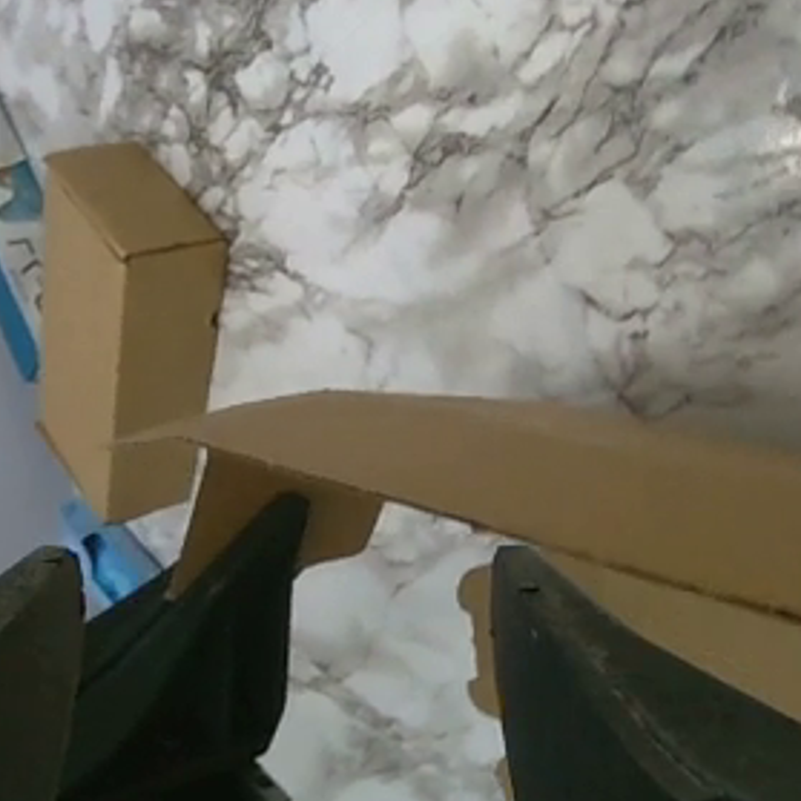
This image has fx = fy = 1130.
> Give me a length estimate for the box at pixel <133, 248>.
Roughly 19.7 centimetres.
